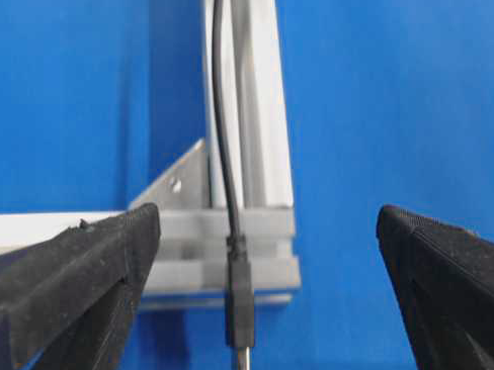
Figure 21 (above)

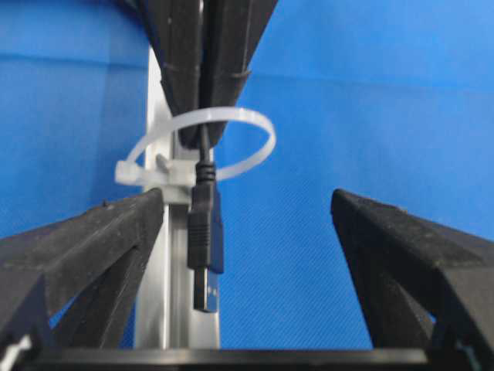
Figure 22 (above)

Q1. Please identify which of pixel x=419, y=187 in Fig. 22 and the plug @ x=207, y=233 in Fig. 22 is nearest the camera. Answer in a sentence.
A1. Looking at pixel x=419, y=187 in Fig. 22 and the plug @ x=207, y=233 in Fig. 22, the camera sits closer to the plug @ x=207, y=233 in Fig. 22.

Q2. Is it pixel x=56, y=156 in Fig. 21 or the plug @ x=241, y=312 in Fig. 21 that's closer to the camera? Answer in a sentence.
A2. Between the plug @ x=241, y=312 in Fig. 21 and pixel x=56, y=156 in Fig. 21, the nearer to the camera turns out to be the plug @ x=241, y=312 in Fig. 21.

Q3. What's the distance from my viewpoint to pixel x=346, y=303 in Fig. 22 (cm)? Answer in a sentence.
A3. The range from the camera to pixel x=346, y=303 in Fig. 22 is 21.4 cm.

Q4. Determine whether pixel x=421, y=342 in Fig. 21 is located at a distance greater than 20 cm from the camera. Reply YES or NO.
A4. NO

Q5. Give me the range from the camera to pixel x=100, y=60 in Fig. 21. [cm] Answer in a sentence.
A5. Along the camera's viewing axis, pixel x=100, y=60 in Fig. 21 is 28.3 cm out.

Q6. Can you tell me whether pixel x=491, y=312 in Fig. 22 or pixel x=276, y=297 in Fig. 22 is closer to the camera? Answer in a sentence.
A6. Between pixel x=491, y=312 in Fig. 22 and pixel x=276, y=297 in Fig. 22, the one closer to the camera is pixel x=491, y=312 in Fig. 22.

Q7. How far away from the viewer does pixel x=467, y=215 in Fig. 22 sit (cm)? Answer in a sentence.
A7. Pixel x=467, y=215 in Fig. 22 appears at a camera distance of 25.2 cm.

